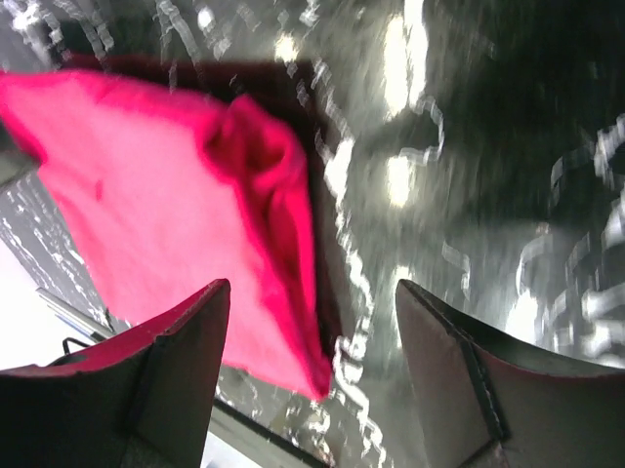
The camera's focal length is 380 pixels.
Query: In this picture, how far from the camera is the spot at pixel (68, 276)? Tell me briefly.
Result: 554mm or so.
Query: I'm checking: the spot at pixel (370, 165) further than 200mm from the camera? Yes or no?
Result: No
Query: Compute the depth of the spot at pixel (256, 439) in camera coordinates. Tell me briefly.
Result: Roughly 498mm.
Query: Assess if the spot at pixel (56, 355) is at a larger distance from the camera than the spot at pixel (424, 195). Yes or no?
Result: Yes
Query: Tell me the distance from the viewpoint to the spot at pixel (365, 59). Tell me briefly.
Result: The depth is 134mm.
